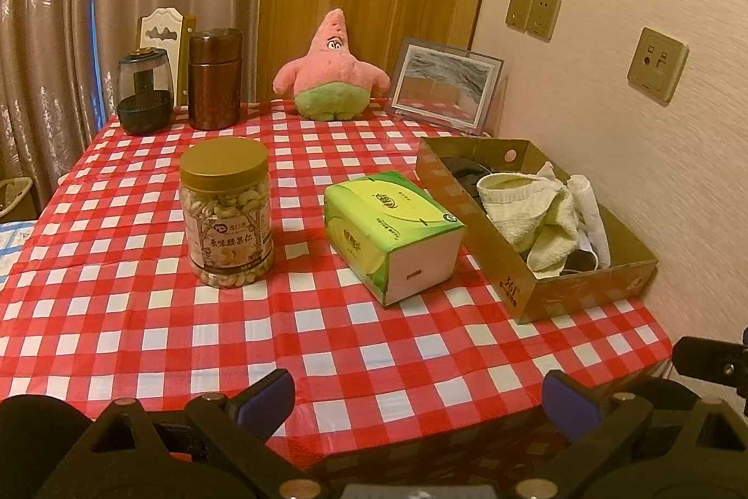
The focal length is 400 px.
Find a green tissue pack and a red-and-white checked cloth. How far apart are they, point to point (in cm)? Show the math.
Green tissue pack: pixel (400, 242), depth ≈ 36.4 cm
Red-and-white checked cloth: pixel (103, 310), depth ≈ 33.1 cm
Gap in the image plane ≈ 32.6 cm
Depth gap = 36.4 - 33.1 = 3.3 cm
Distance = √(gap in the image plane² + depth gap²) = √(32.6² + 3.3²) = 32.8 cm
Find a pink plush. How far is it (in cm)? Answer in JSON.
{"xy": [331, 83], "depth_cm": 68.8}
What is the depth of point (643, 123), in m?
0.453
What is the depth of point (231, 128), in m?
0.685
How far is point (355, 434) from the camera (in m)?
0.300
